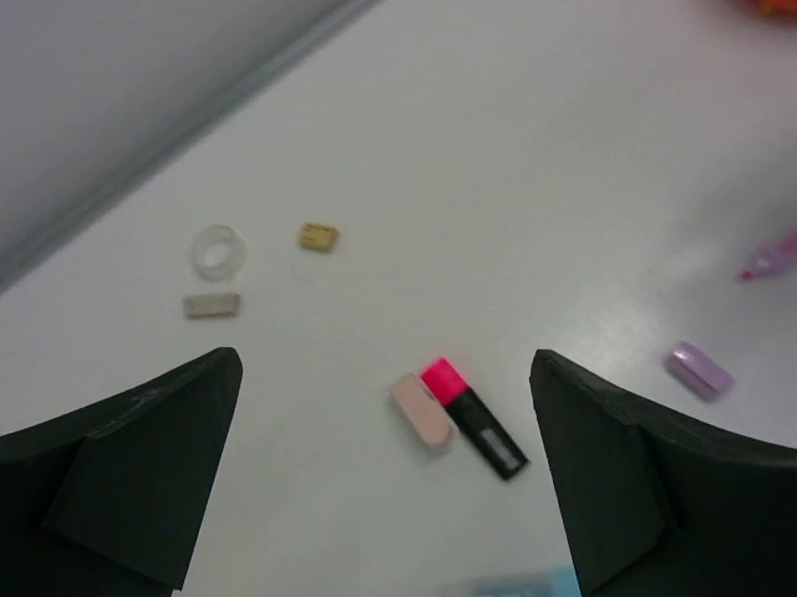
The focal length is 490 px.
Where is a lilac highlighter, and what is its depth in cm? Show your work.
Pixel: (688, 363)
Edge pixels: (687, 386), (709, 359)
Apparent size = sqrt((709 - 687)^2 + (386 - 359)^2) = 35 px
Actual size: about 2.6 cm
Distance from the camera = focal length * actual size / apparent size = 490 * 2.6 / 35 = 36.4 cm
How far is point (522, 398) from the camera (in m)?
0.373
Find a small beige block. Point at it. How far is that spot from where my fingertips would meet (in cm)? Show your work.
Where the fingertips would meet: at (382, 358), depth: about 14.9 cm
Small beige block: at (316, 236), depth: about 44.9 cm
Forward = object depth - fingertip depth = 44.9 - 14.9 = 30.0 cm
Right of the fingertips: about -7.3 cm
Down from the fingertips: about -7.9 cm
Total distance = sqrt(forward^2 + right^2 + down^2) = sqrt(30.0^2 + (-7.3)^2 + (-7.9)^2) = 31.9 cm
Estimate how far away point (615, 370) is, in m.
0.365
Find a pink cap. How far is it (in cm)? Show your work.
Pixel: (441, 378)
Edge pixels: (430, 366), (456, 396)
Apparent size = sqrt((456 - 430)^2 + (396 - 366)^2) = 40 px
Actual size: about 3.1 cm
Distance from the camera = focal length * actual size / apparent size = 490 * 3.1 / 40 = 38.0 cm
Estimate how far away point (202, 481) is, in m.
0.125
